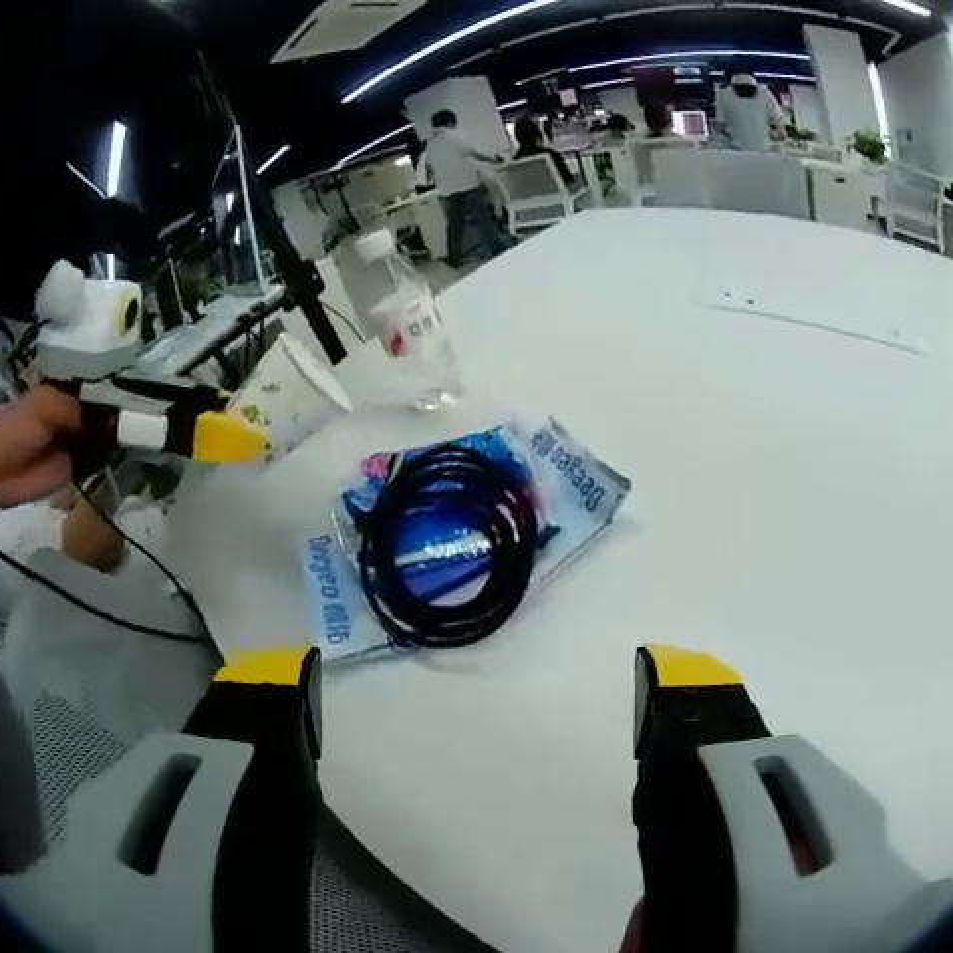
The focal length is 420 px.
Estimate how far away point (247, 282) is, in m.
0.511
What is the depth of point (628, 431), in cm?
30.1
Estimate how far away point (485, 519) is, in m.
0.257
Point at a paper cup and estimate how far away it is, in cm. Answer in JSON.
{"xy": [290, 396], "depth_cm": 23.8}
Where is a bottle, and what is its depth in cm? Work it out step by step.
Pixel: (404, 316)
Opposite edges: (377, 331), (436, 308)
Size in pixels = sqrt((436 - 377)^2 + (331 - 308)^2) = 63 px
True size ≈ 5.6 cm
Depth = focal length * true size / size in pixels = 420 * 5.6 / 63 = 37.3 cm
